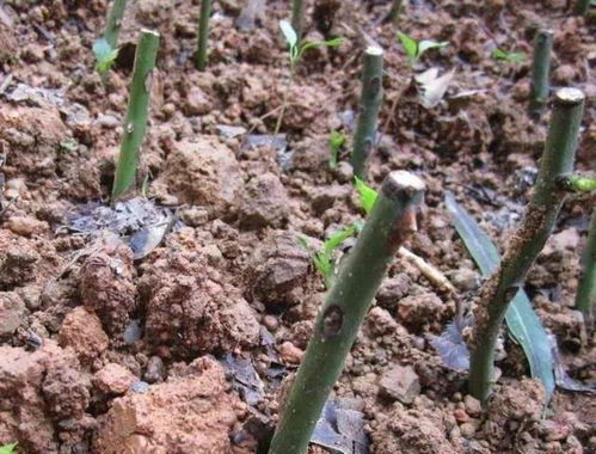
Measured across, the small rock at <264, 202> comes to 2.9cm.
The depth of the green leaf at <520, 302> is 61.6cm.
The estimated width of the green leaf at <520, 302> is 1.5cm.
